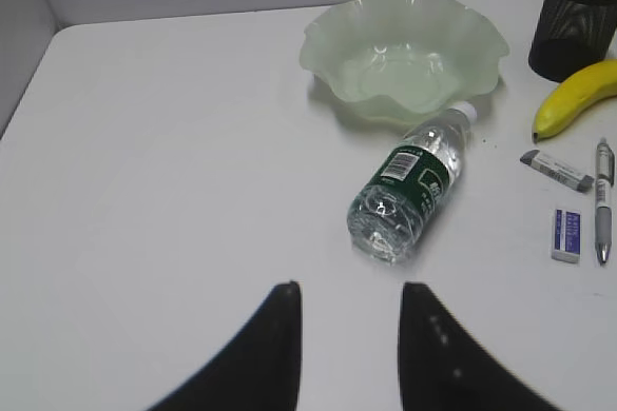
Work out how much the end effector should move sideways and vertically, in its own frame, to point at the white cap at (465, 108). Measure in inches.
4.5 right, 1.3 down

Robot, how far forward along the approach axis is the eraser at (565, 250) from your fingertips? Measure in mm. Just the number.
265

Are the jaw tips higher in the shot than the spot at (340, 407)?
yes

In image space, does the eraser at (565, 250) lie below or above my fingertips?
above

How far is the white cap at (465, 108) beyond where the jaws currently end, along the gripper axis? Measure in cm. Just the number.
37.7

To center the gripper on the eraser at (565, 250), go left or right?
right

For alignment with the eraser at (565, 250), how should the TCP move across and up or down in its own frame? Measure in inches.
6.9 right, 4.8 down

